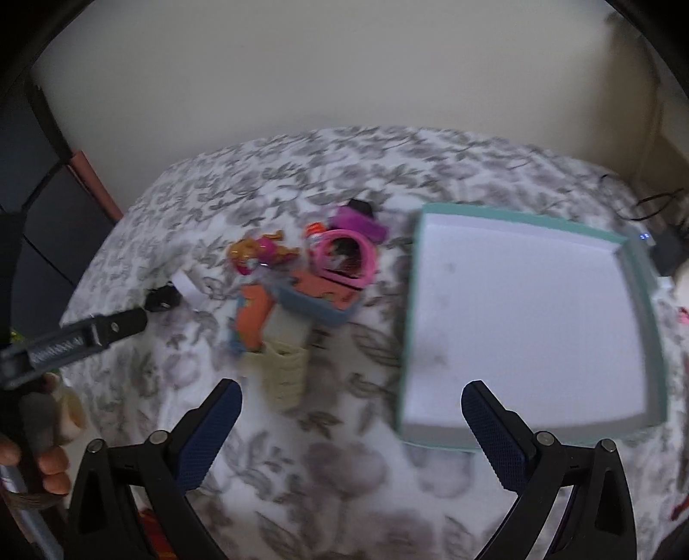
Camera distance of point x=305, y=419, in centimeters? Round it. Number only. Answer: 20
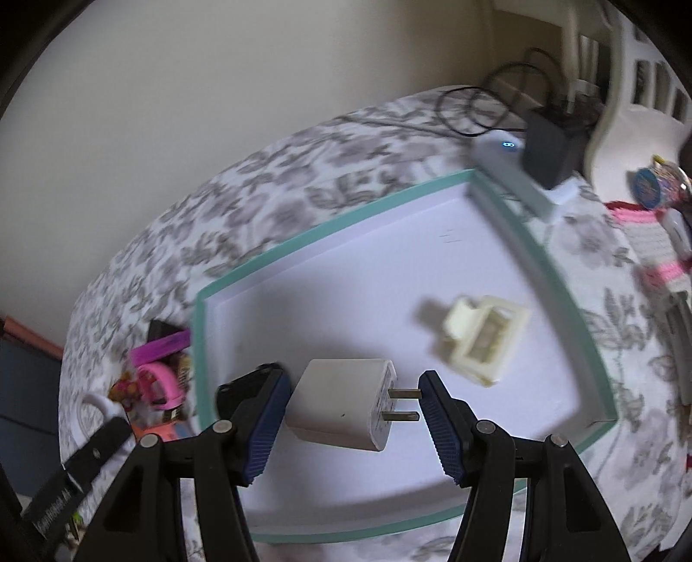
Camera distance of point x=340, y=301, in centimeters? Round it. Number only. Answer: 22
